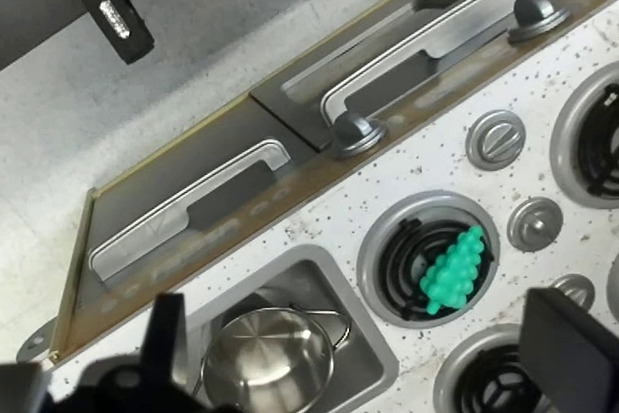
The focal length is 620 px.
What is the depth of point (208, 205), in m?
0.658
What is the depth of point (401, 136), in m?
0.540
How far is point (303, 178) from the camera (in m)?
0.582
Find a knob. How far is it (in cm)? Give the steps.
Location: (496, 140)
Edges: (495, 110), (495, 170)
Apparent span = 170 - 110 = 60 px
Physical span ≈ 5.5 cm
Distance from the camera = focal length × physical span / apparent span = 620 × 5.5 / 60 = 56.8 cm
